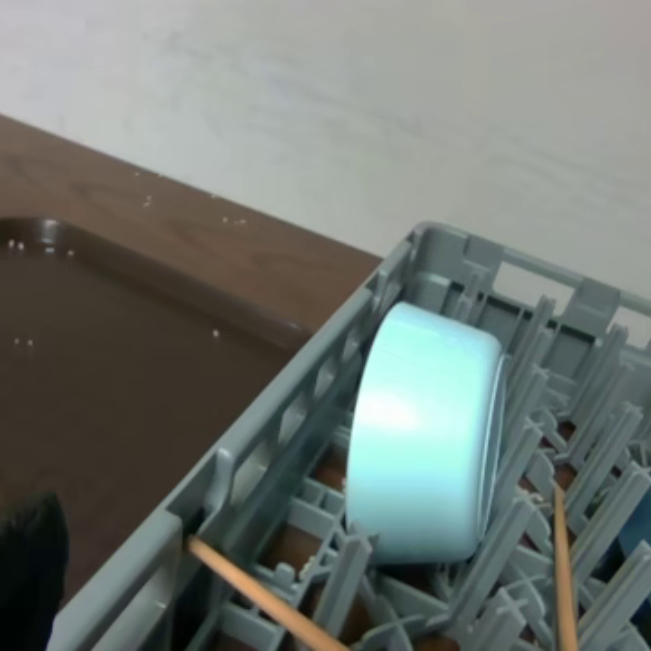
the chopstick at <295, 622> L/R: left
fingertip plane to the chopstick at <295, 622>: 0.06 m
